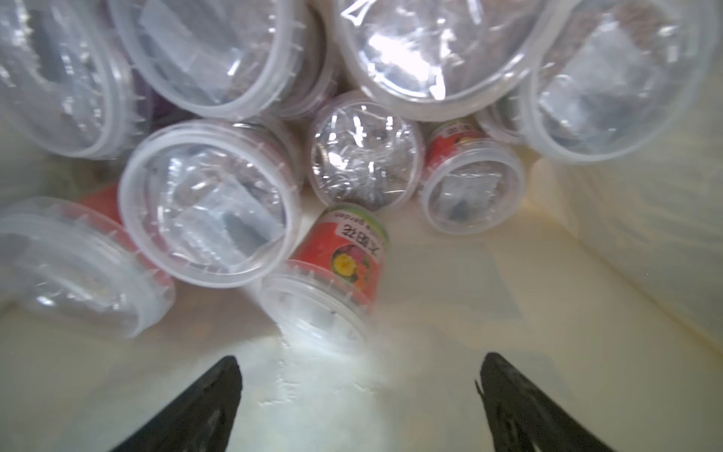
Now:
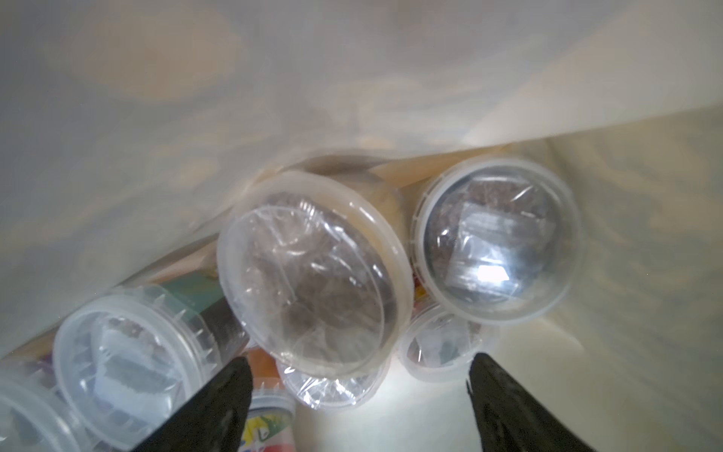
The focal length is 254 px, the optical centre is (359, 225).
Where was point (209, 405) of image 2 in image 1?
on the gripper
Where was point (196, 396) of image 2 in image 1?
on the gripper
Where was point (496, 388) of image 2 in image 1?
on the gripper
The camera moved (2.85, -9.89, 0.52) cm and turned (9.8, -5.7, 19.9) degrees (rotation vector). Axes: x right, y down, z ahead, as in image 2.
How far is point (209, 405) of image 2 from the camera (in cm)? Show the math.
Match in image 1: it moves with the camera, so can't triangulate
Estimated depth ≈ 7.1 cm
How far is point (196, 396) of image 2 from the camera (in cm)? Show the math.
Match in image 1: it moves with the camera, so can't triangulate
Estimated depth ≈ 7.3 cm
